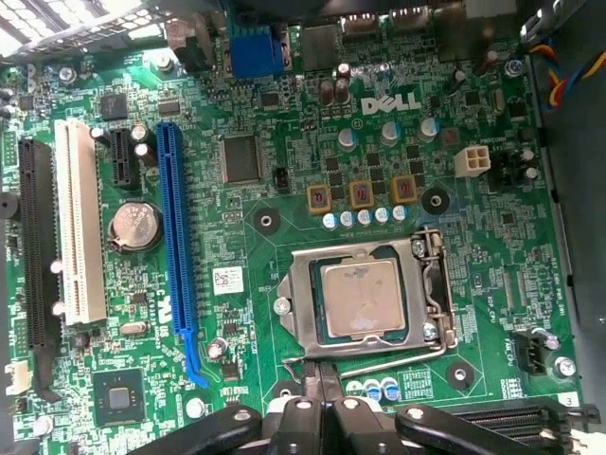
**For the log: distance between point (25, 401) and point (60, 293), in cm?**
That's roughly 5.0 cm.

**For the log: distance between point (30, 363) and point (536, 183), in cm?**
That's roughly 23.5 cm.

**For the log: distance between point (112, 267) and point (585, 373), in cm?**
That's roughly 21.5 cm.

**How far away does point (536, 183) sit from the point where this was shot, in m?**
That's 0.163 m.

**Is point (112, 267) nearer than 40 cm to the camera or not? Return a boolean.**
True

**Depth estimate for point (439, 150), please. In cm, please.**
I'd say 16.4 cm.

